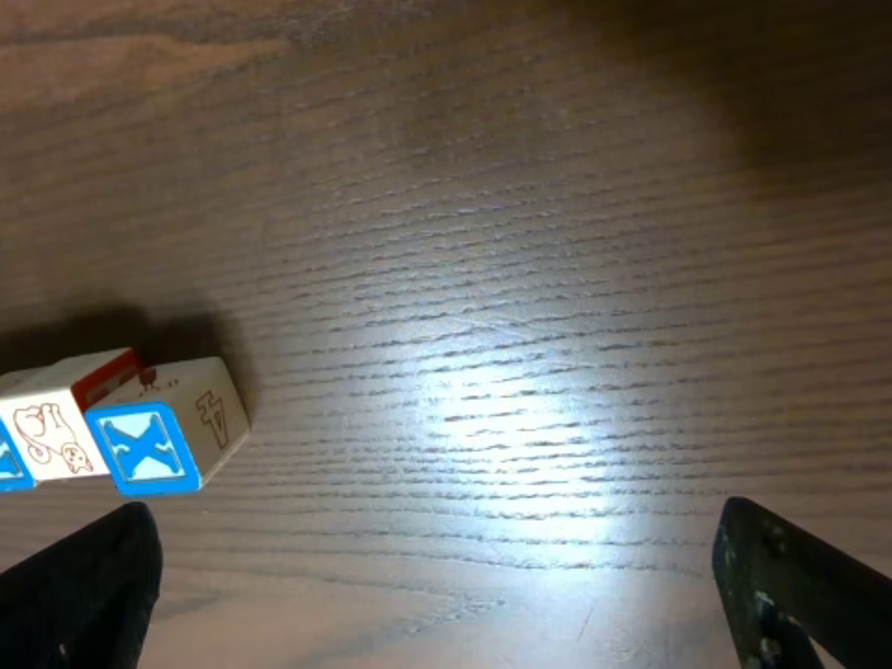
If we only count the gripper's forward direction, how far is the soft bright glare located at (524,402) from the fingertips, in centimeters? 7.7 cm.
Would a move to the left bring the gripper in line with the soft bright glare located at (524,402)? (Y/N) N.
